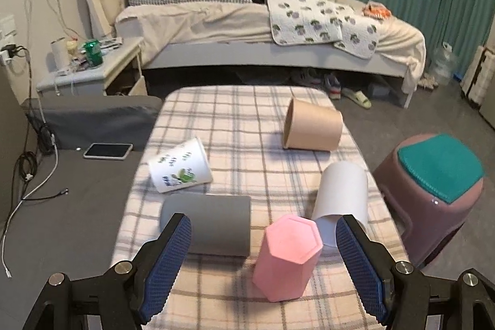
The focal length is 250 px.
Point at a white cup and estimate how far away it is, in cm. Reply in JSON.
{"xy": [340, 200], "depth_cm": 27.8}
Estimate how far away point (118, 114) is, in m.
0.656
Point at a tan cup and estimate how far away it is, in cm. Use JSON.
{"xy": [313, 125], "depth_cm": 39.6}
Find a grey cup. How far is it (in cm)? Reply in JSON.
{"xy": [209, 229], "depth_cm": 24.9}
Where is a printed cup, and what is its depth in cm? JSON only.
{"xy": [181, 166], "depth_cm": 32.5}
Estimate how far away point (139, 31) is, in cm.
116.2
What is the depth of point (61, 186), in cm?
56.4
